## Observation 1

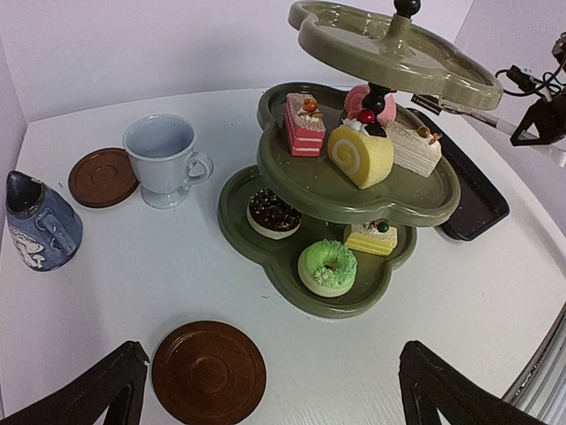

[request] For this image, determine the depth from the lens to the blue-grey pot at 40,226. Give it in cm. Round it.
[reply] 25
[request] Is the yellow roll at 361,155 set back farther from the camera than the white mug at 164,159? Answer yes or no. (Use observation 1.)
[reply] No
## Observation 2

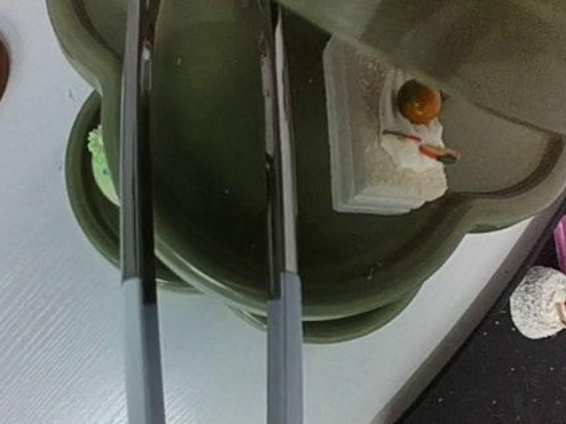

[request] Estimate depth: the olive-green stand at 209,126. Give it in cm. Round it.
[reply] 16
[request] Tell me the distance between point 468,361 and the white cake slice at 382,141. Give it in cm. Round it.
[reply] 24
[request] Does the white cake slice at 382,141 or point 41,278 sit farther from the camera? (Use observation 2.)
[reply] point 41,278
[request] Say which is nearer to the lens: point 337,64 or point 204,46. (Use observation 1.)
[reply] point 337,64
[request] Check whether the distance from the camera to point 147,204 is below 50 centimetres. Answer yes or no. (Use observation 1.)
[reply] Yes
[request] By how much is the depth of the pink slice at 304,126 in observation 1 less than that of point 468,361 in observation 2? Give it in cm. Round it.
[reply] 5
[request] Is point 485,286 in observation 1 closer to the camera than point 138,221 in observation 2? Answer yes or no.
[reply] No
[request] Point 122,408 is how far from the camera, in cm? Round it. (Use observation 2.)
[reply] 25
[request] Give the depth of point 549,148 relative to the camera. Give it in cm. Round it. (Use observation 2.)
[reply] 18
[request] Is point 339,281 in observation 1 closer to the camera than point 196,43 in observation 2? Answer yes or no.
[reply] No
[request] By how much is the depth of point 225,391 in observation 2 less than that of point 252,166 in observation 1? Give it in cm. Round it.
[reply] 16
